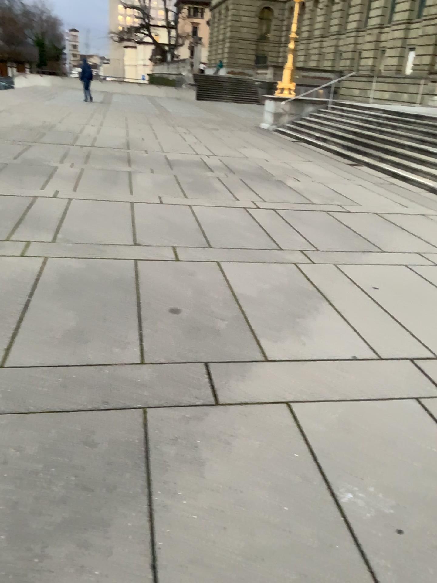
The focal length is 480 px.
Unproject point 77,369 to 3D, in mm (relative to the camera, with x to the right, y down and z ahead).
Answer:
(-771, 460, 2650)

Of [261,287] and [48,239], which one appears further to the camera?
[48,239]

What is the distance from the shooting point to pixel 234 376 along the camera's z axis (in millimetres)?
2729

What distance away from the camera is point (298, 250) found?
487 cm

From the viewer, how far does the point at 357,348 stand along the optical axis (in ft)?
10.3

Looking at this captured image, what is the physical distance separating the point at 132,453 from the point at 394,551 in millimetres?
1092

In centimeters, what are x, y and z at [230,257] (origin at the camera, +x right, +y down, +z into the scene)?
(11, -26, 452)

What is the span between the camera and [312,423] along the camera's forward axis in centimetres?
239

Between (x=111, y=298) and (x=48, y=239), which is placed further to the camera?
(x=48, y=239)

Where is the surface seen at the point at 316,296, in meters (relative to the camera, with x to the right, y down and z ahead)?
(0.79, 0.09, 3.86)

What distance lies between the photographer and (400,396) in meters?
2.68

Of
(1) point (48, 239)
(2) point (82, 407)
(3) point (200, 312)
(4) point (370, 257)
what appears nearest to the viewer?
(2) point (82, 407)

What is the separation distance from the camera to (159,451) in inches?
83.3

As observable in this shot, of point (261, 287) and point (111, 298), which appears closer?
point (111, 298)

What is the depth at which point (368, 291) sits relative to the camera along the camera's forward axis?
4.05 metres

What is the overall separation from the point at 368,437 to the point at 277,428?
442mm

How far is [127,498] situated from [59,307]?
5.71 feet

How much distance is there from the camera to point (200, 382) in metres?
2.64

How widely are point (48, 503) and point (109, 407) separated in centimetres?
61

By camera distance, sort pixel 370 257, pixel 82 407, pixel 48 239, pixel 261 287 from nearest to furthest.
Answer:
pixel 82 407, pixel 261 287, pixel 48 239, pixel 370 257

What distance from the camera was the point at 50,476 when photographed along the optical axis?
1928 millimetres

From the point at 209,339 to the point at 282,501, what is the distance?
1.31m

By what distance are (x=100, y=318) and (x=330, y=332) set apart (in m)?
1.56
